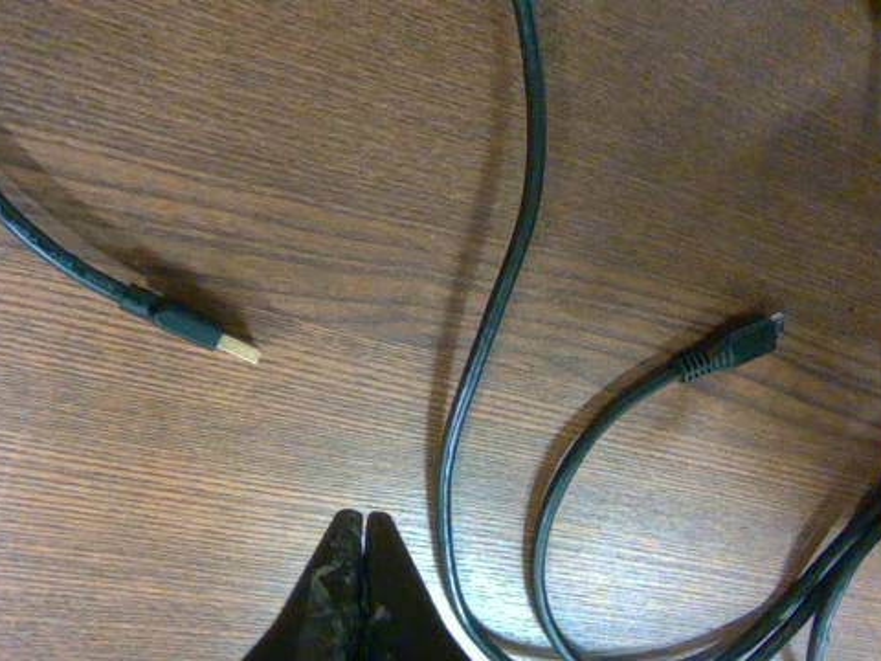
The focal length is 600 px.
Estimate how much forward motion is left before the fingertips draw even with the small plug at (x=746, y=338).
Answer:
Still 12.3 cm.
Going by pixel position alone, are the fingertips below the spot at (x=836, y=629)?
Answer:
No.
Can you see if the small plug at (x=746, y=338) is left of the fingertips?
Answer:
no
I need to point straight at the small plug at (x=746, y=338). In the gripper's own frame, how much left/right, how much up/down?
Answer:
Go 13.7 cm to the right and 2.5 cm down.
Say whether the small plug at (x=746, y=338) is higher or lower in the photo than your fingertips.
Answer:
In the photo, the small plug at (x=746, y=338) appears higher than the fingertips.
